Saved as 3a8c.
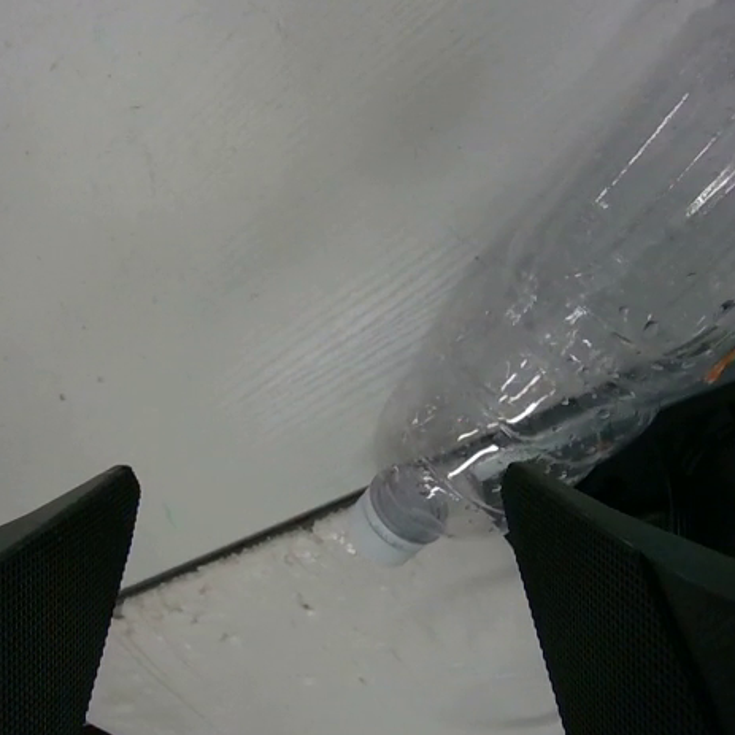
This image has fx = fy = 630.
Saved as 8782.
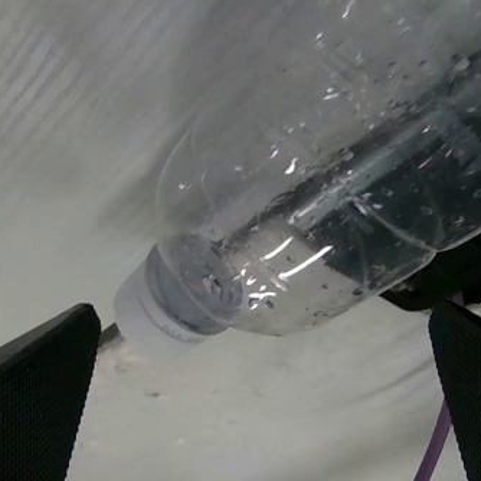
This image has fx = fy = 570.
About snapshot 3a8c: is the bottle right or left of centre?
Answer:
Right
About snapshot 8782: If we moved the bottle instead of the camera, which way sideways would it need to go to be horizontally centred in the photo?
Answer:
Left
